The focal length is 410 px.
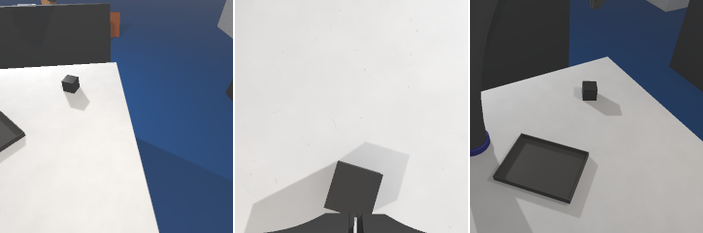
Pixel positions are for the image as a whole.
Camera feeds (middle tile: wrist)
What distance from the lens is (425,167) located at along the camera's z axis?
0.431 meters

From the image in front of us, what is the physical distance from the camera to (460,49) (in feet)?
1.452

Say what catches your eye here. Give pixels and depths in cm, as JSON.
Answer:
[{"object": "cube", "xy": [353, 189], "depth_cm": 38.4}]

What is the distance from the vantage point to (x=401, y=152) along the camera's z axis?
432 millimetres

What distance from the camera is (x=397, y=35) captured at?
0.443 meters

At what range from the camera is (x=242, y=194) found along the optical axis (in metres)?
0.426

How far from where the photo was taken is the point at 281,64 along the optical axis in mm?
438

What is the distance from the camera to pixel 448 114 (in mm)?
436

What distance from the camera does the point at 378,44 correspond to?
44.2 centimetres
